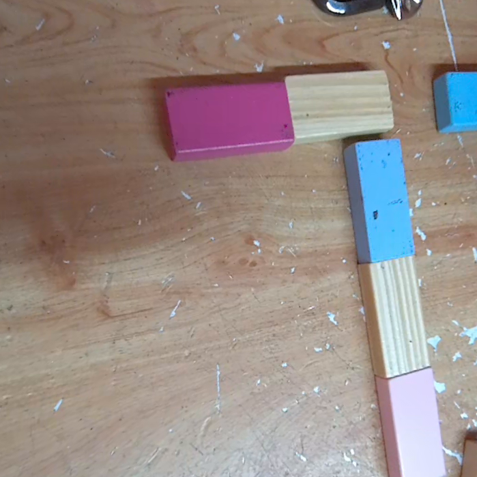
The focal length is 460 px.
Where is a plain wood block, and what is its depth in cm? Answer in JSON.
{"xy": [337, 106], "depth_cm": 23.9}
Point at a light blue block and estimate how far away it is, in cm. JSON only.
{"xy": [379, 201], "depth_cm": 24.7}
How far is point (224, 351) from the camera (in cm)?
23.4
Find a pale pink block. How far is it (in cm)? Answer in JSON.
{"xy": [411, 428], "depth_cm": 25.4}
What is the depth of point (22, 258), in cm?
20.3
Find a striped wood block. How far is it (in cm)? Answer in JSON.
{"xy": [394, 316], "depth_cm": 25.1}
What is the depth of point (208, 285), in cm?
23.1
